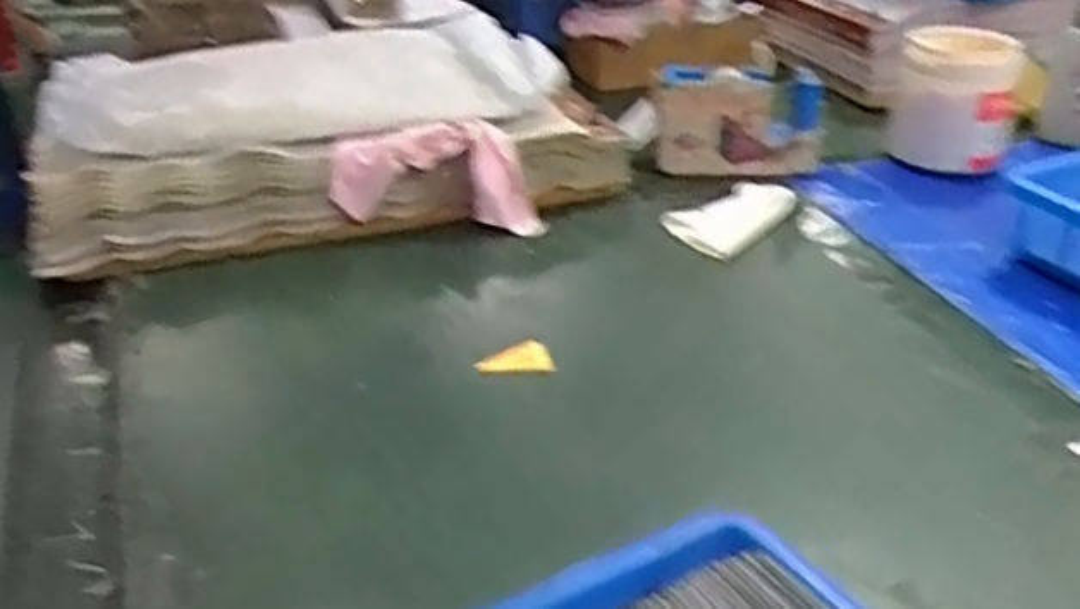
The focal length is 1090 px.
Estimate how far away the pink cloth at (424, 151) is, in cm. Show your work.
Edges: (328, 191), (536, 209)
Physical size ≈ 15.5 cm
Size in the image = √((536 - 328)² + (209 - 191)²) = 209 px
Depth = focal length × physical size / size in the image = 1090 × 15.5 / 209 = 80.8 cm
